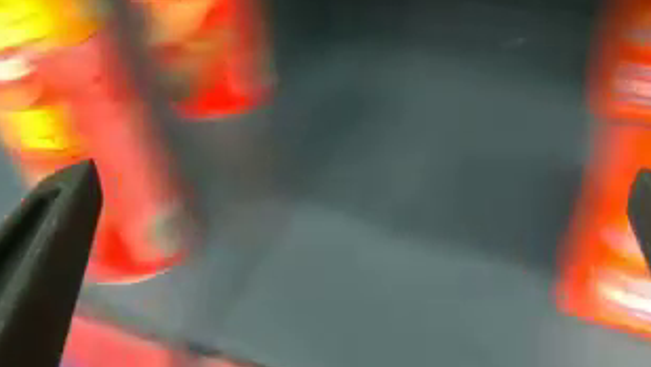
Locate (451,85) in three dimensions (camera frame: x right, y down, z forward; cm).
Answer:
(9.3, -7.2, 51.4)

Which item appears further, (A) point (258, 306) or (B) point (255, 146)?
(B) point (255, 146)

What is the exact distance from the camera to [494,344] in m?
0.36

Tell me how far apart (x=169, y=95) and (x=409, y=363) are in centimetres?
26.7

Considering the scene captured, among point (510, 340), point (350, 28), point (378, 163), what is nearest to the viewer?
point (510, 340)

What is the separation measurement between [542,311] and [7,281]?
32.3 centimetres

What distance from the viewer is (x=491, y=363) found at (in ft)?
1.15

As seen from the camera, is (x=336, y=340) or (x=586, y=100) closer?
(x=336, y=340)

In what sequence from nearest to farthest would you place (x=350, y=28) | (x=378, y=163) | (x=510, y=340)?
(x=510, y=340)
(x=378, y=163)
(x=350, y=28)

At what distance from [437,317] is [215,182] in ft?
0.59

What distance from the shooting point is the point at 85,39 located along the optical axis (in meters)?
0.34

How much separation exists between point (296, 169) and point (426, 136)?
0.09m

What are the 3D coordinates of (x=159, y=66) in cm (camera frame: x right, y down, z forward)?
(-11.7, -8.2, 48.5)

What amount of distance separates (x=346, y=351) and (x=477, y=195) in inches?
5.36

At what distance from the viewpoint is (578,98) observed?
49.0 cm

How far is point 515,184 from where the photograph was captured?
437mm

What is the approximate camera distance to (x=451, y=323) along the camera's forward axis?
1.213ft

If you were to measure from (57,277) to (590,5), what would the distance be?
18.67 inches

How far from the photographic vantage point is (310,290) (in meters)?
0.40

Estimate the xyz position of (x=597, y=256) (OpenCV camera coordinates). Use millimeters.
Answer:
(135, 36, 342)

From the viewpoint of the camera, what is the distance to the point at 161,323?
392mm

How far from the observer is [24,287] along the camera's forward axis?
0.09 m
